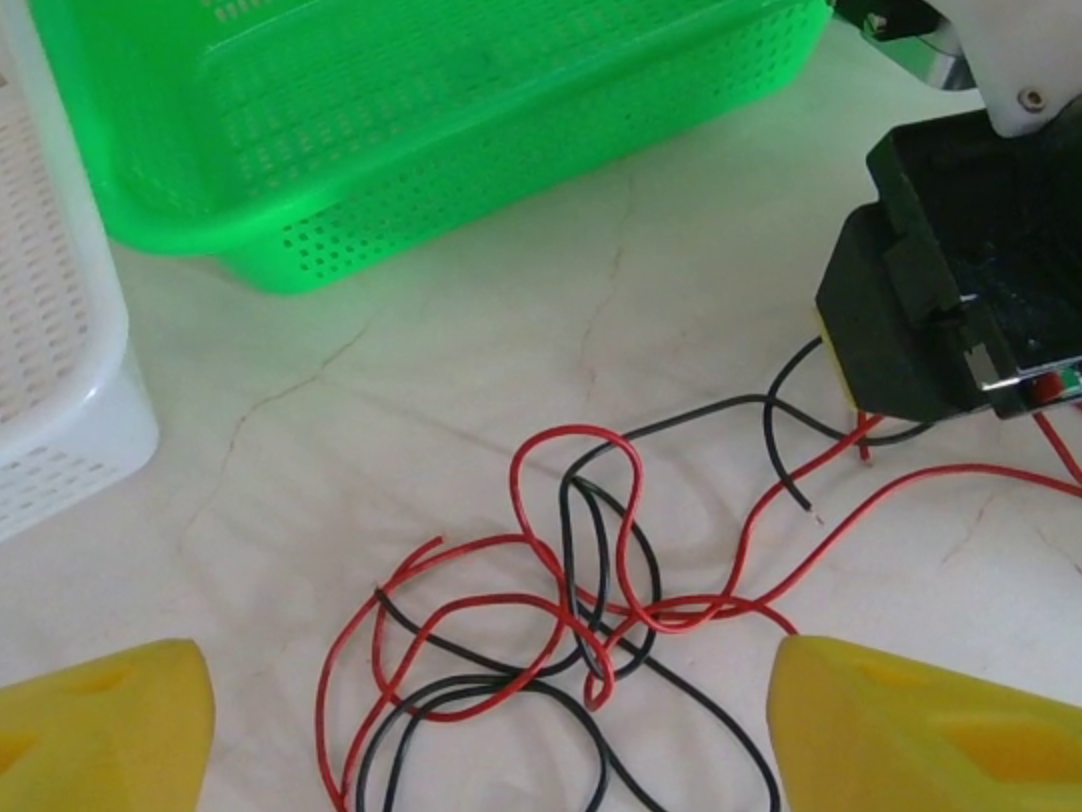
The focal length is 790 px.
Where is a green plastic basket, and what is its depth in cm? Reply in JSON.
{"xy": [307, 89], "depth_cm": 43.8}
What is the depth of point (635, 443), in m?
0.322
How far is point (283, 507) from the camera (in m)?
0.334
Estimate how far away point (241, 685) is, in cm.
30.3
